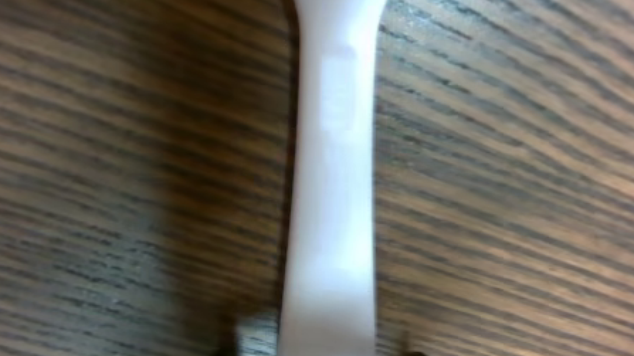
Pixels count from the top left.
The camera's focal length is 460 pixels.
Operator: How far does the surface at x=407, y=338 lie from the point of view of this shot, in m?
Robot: Its depth is about 0.095 metres.
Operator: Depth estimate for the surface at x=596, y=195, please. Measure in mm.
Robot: Close to 90 millimetres.
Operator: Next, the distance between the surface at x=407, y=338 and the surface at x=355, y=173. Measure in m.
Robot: Close to 0.040 metres.
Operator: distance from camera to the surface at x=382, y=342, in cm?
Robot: About 9.5 centimetres.
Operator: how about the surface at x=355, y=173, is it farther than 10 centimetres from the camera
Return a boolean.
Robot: false
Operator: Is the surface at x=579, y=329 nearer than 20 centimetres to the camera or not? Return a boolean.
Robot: true
